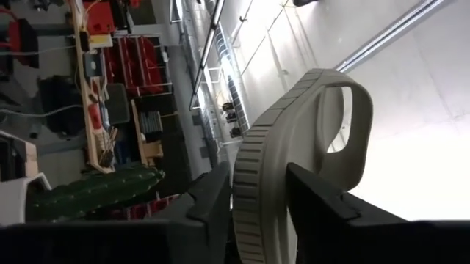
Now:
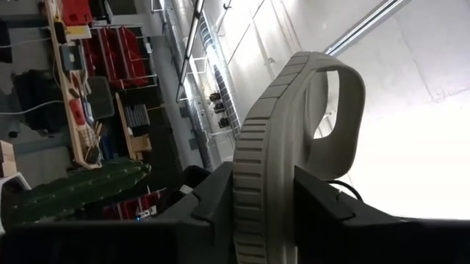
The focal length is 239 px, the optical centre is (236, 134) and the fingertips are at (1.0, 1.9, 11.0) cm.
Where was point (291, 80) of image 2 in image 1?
[300, 93]
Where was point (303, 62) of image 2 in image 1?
[315, 78]
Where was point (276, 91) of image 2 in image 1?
[283, 103]
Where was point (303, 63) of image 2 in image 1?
[315, 79]
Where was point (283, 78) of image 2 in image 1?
[293, 92]
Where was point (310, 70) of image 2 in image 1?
[319, 85]
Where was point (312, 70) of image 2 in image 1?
[321, 85]
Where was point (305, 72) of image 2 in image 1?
[315, 87]
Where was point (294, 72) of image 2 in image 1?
[304, 86]
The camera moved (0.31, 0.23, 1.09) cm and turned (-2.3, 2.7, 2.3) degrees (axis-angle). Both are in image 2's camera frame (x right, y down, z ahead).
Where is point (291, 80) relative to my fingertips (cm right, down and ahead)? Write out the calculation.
In image 1: (300, 93)
Lens distortion: small
Without the rotation = (300, 93) rotated by (2.3, -2.7, -2.3) degrees = (287, 81)
Shift in x = 287 - 291 = -4 px, too small to triangulate
Depth ≈ 11.2 cm
Right of the camera = (x - centre x) · depth / focal length = (291 - 236) · 11.2 / 239 = 2.6 cm
Down from the camera = (y - centre y) · depth / focal length = (80 - 134) · 11.2 / 239 = -2.5 cm
Offset = (right, down, depth) - fingertips = (2.6, -2.5, 11.2) - (1.0, 1.9, 11.0) = (1.6, -4.4, 0.2) cm
Between the fingers? no
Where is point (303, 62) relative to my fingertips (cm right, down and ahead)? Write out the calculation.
In image 1: (315, 78)
Lens distortion: small
Without the rotation = (315, 78) rotated by (2.3, -2.7, -2.3) degrees = (301, 66)
Shift in y = 66 - 62 = 4 px, too small to triangulate
Depth ≈ 12.7 cm
Right of the camera = (x - centre x) · depth / focal length = (303 - 236) · 12.7 / 239 = 3.6 cm
Down from the camera = (y - centre y) · depth / focal length = (62 - 134) · 12.7 / 239 = -3.8 cm
Offset = (right, down, depth) - fingertips = (3.6, -3.8, 12.7) - (1.0, 1.9, 11.0) = (2.6, -5.7, 1.7) cm
Between the fingers? no
